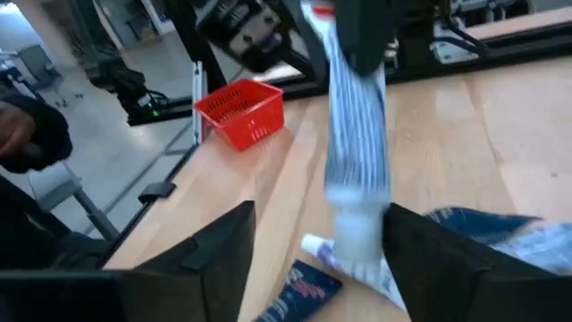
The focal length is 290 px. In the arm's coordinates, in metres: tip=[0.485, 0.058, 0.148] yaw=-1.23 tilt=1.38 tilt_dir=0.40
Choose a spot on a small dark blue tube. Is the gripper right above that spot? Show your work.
Small dark blue tube: at (310, 287)
Going straight down, the gripper lands: below the picture
Gap right in the picture ≈ -0.030 m
Gap up in the picture ≈ 0.053 m
Picture right, in the arm's axes = (cos(yaw), sin(yaw)) = (cos(-1.23), sin(-1.23)) = (0.334, -0.942)
Picture up, in the arm's axes = (-sin(yaw), cos(yaw)) = (0.942, 0.334)
Move = gap right * picture right + gap up * picture up = -0.030 * (0.334, -0.942) + 0.053 * (0.942, 0.334) = (0.040, 0.046) m
Target = tip + move = (0.485, 0.058) + (0.040, 0.046) = (0.525, 0.104) m
Length of the move = sqrt(0.040^2 + 0.046^2) = 0.061 m
Lined up (within 0.02 m)? 0.061 >= 0.02, so no
